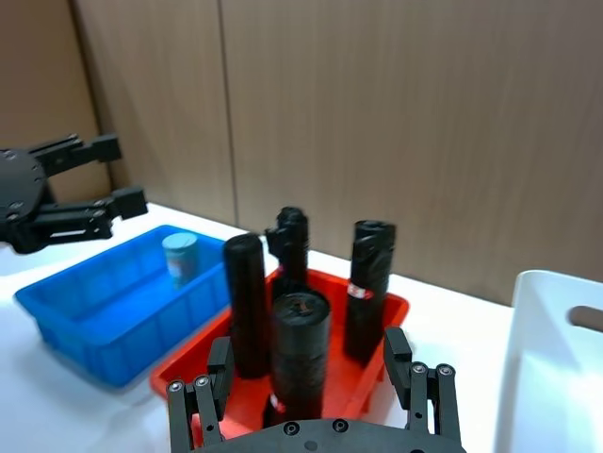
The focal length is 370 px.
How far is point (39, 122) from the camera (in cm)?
74.8
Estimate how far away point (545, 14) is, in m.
0.397
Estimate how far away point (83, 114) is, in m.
0.824
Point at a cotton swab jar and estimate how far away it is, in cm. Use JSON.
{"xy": [178, 257], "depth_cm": 52.4}
